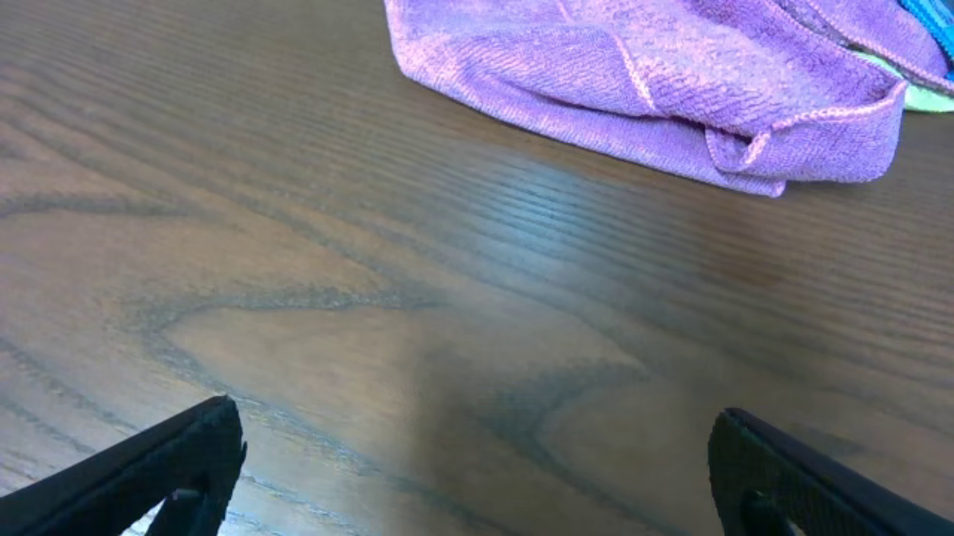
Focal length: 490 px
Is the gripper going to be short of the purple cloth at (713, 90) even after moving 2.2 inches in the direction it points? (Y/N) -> Y
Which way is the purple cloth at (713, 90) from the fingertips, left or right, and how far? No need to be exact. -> Probably 9 centimeters right.
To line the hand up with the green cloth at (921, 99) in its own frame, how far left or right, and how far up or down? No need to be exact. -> Move the gripper 22 centimeters right and 5 centimeters up.
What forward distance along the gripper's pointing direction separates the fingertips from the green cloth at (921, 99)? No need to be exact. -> 18 centimeters in the pointing direction.
